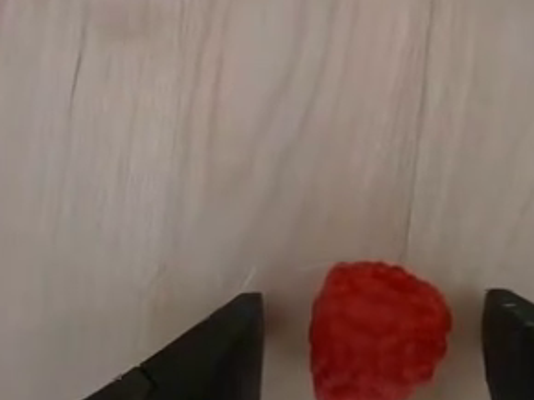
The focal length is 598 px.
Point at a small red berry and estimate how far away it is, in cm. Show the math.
Position in the image: (380, 338)
Edge pixels: (310, 342), (448, 342)
Size in pixels = 448 - 310 = 138 px
Real size ≈ 2.3 cm
Depth = focal length * real size / size in pixels = 598 * 2.3 / 138 = 10.0 cm
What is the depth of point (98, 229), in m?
0.111
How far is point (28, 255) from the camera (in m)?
0.111
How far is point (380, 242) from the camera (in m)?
0.109
